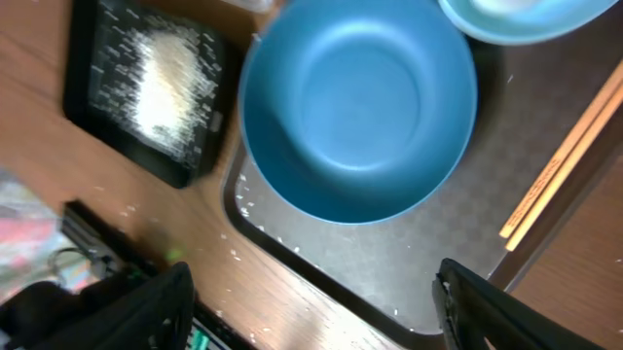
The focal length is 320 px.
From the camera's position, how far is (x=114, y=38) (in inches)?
17.17

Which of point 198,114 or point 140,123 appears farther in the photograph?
point 140,123

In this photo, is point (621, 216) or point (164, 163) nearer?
point (621, 216)

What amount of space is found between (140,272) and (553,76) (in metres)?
0.533

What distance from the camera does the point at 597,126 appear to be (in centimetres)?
22.8

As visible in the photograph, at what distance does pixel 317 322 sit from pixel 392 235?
0.475 feet

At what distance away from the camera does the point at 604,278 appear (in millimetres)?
245

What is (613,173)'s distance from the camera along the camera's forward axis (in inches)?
9.17

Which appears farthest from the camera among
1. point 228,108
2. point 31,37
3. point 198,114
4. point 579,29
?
point 31,37

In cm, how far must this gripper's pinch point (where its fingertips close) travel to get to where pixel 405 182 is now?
20.5

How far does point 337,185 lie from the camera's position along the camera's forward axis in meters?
0.320

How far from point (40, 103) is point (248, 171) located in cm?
45.1

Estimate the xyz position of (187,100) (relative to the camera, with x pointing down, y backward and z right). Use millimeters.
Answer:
(-92, -396, -152)

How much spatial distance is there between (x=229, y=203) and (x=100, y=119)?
10.41 inches

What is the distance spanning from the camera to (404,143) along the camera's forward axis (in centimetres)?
29.2

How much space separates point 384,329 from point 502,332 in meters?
0.291

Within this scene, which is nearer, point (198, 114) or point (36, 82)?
point (198, 114)

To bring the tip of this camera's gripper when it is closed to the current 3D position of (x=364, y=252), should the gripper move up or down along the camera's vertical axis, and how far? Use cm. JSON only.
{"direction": "down", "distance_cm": 4.6}

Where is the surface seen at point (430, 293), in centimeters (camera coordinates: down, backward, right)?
(11.5, -30.2, 11.7)

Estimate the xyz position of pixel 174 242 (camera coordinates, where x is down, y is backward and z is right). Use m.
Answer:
(0.099, -0.450, -0.191)

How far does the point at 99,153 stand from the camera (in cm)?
49.5

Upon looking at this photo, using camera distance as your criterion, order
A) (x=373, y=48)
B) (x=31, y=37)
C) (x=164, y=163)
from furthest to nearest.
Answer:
(x=31, y=37) → (x=164, y=163) → (x=373, y=48)

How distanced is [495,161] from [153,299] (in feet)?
0.894

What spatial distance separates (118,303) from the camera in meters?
0.068

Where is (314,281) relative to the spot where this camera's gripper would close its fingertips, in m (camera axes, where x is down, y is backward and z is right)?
(0.085, -0.256, 0.007)

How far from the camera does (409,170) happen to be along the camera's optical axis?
283 mm

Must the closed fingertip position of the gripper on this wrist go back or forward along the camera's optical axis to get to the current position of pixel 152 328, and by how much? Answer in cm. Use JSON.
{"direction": "back", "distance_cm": 2.2}
